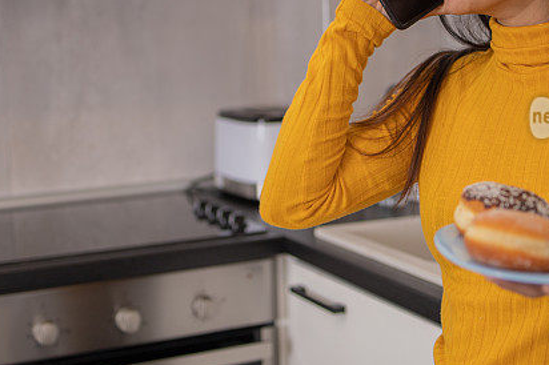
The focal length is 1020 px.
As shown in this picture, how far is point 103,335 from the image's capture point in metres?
1.83

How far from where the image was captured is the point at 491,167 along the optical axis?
1003 mm

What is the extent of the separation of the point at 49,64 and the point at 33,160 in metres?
0.22

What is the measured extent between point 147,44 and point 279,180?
130cm

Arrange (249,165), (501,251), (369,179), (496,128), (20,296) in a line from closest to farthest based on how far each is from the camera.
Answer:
(501,251), (496,128), (369,179), (20,296), (249,165)

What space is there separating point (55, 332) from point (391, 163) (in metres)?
0.82

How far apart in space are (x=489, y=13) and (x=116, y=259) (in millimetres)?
948

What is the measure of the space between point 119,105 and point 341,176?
1.29 m

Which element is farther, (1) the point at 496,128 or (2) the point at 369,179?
(2) the point at 369,179

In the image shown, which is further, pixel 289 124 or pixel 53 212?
pixel 53 212

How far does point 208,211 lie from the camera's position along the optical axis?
2130 mm

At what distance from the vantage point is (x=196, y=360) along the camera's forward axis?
6.25 feet

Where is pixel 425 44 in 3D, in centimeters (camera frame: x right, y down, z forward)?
(34, -31, 229)

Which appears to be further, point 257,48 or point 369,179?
point 257,48

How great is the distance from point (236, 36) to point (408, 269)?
106cm

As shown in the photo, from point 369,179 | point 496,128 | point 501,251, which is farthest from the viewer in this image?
point 369,179

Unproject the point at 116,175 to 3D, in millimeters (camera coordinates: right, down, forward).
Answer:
(-374, -18, 2426)

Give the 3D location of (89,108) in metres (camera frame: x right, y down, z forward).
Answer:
(-0.43, -0.17, 2.37)

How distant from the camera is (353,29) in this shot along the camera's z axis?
3.78 feet

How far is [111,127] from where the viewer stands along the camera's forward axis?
2402 mm

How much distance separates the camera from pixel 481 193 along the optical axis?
82 centimetres

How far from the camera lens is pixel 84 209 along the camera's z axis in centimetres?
227

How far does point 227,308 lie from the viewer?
1.93m
